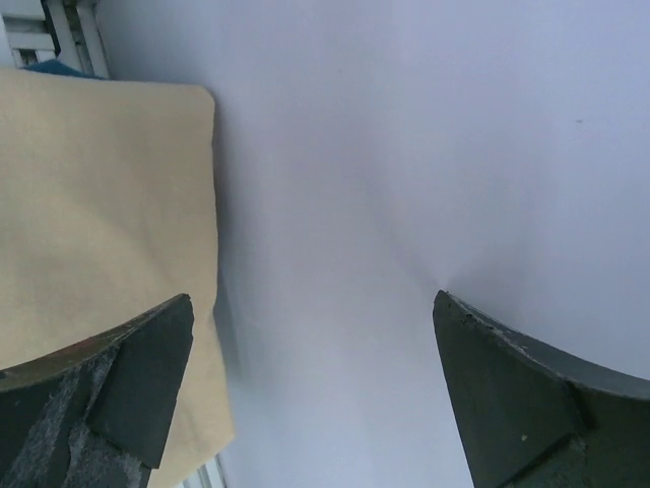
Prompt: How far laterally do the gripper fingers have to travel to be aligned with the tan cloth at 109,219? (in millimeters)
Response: From here, 98 mm to the left.

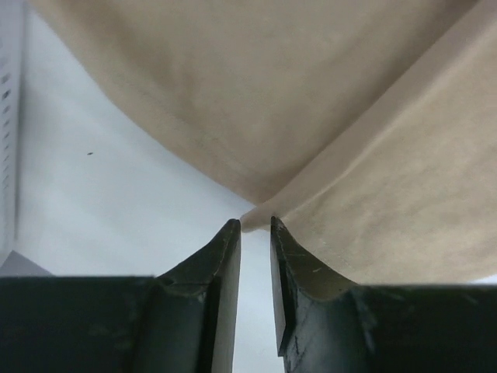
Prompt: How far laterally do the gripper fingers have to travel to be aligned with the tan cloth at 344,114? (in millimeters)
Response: From here, 38 mm to the right.

